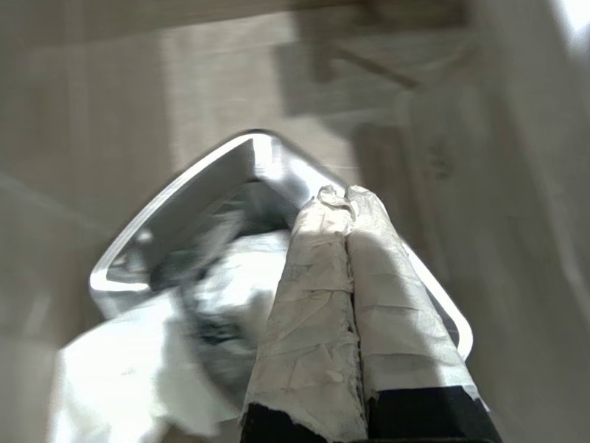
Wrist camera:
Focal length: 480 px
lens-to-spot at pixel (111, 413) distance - 29.7 cm
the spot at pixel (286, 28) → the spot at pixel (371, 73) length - 15.0 cm
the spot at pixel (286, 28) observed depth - 74.1 cm
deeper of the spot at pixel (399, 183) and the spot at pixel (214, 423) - The spot at pixel (399, 183)
